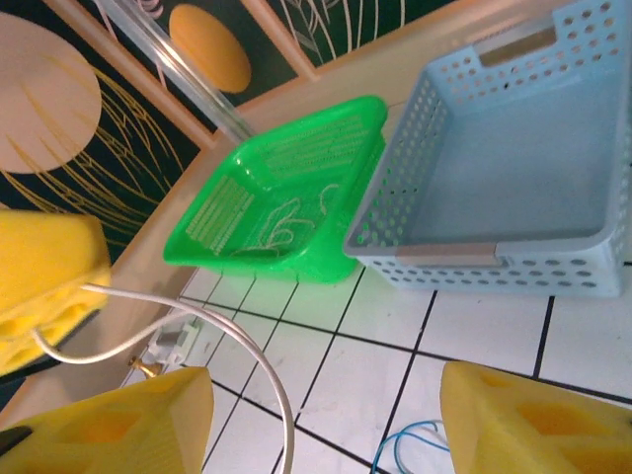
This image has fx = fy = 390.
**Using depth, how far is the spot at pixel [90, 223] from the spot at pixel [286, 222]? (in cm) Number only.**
51.2

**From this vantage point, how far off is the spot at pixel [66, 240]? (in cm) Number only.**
10.2

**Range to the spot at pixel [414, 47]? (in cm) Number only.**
54.4

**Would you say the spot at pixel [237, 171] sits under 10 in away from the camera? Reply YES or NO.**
NO.

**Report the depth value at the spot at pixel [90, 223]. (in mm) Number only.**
106

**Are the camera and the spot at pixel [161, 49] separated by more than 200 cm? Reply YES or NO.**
NO.

